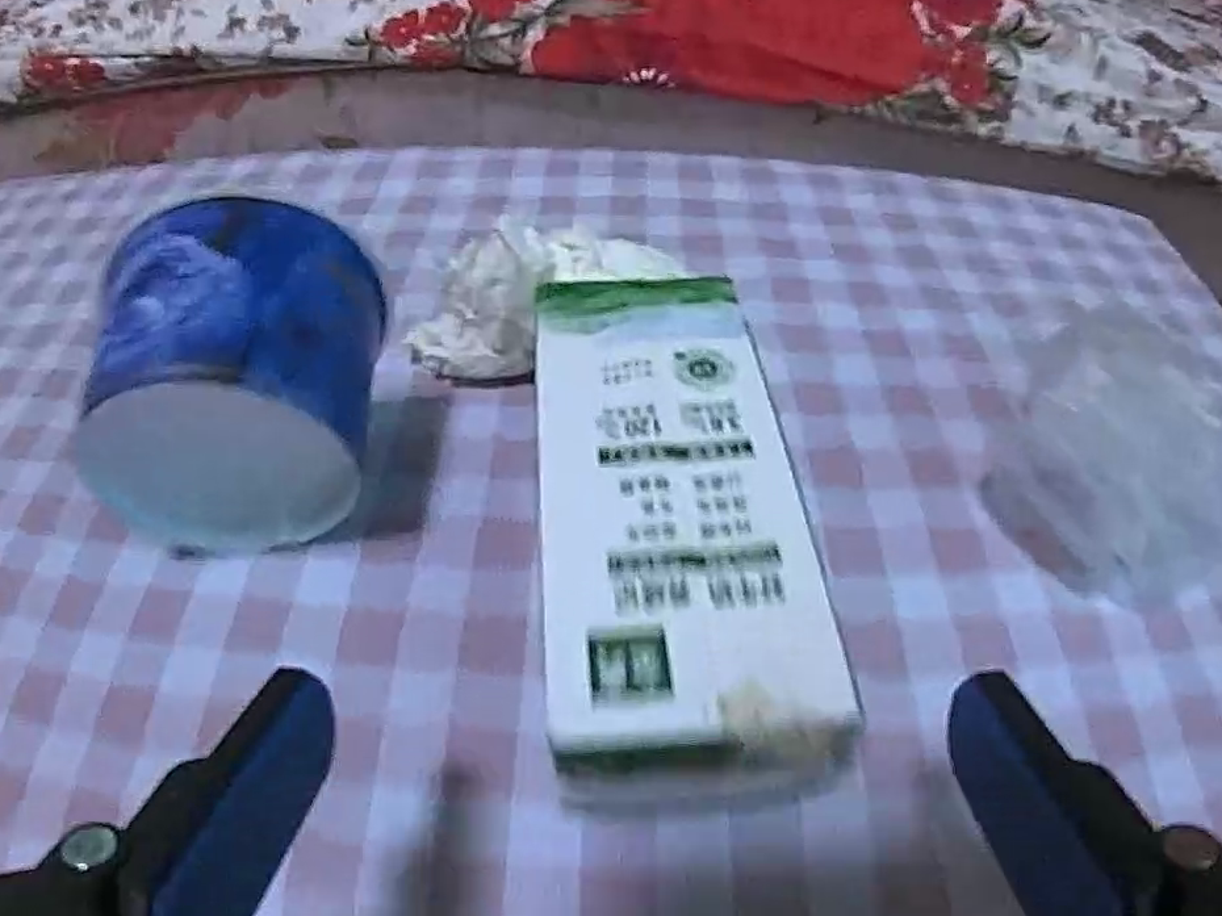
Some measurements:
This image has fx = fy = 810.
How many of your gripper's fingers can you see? Two fingers
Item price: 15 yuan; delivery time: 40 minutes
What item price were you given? 15 yuan
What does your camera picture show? It shows a carton, a blue cup-like container and some crumpled whitish items on a checked cloth, with my gripper's fingers in the foreground.
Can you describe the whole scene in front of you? A white and green carton lies on a checked cloth between my two gripper fingers, with a blue cup-like container on its side to the left. A crumpled white item sits behind the carton, and a crumpled, translucent whitish item is on the right. Floral fabric with red patches runs along the back.
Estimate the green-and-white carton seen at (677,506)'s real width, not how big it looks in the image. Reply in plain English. 2.1 in wide.
